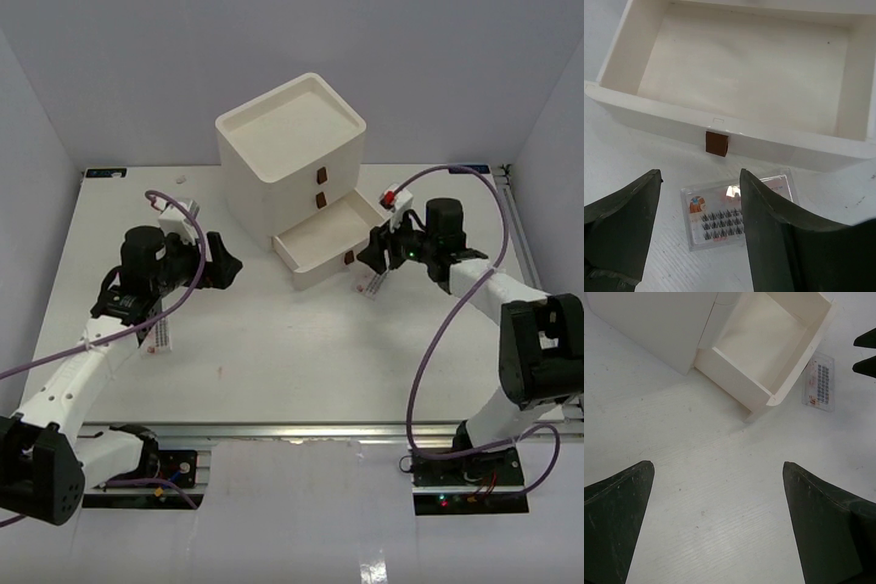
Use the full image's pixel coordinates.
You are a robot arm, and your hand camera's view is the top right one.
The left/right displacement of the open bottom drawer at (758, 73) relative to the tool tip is 6.4 cm to the right.
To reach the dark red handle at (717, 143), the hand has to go right.
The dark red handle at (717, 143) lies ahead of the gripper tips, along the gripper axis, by 6.3 cm.
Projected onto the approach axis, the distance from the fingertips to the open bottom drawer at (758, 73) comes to 17.0 cm.
